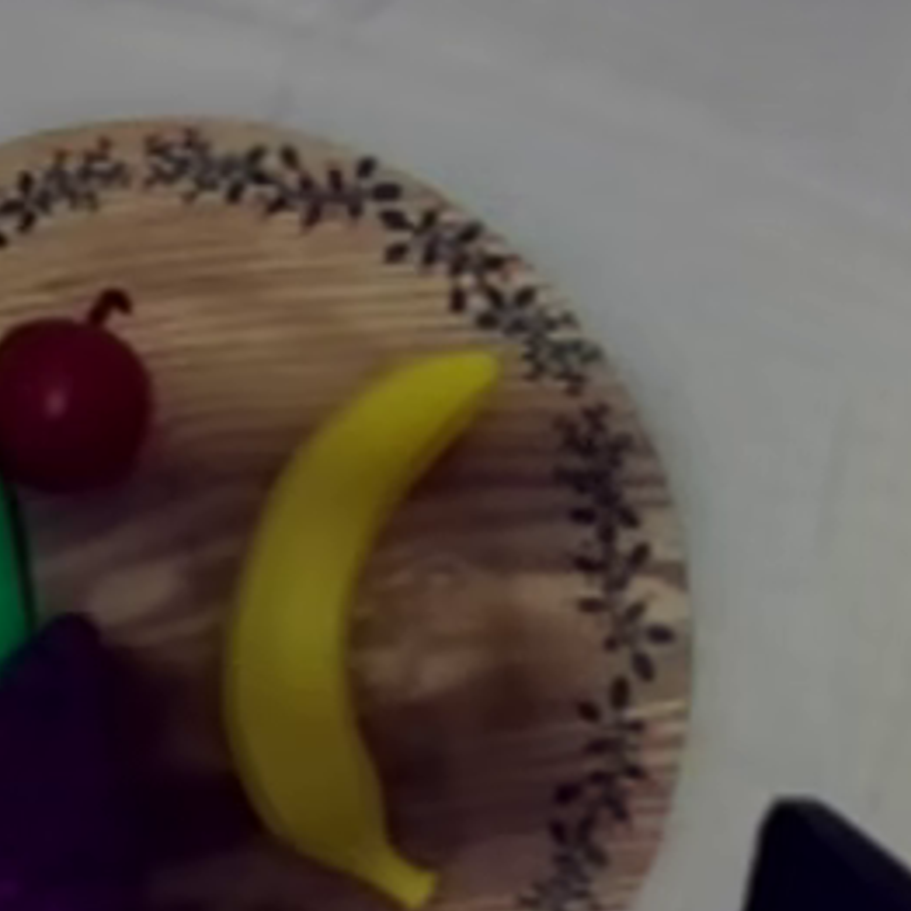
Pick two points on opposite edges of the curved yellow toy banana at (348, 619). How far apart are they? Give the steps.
Actual size ~ 12.5 cm
Opposite edges: (319, 860), (378, 377)
Size in pixels = sqrt((378 - 319)**2 + (860 - 377)**2) = 487 px
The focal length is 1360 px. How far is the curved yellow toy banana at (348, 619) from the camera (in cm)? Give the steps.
Distance from the camera = focal length * actual size / size in pixels = 1360 * 12.5 / 487 = 34.9 cm
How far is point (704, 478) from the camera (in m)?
0.380
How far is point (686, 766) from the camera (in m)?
0.372
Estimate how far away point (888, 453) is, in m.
0.382
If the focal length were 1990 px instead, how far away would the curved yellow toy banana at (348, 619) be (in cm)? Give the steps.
Distance from the camera = focal length * actual size / size in pixels = 1990 * 12.5 / 487 = 51.1 cm
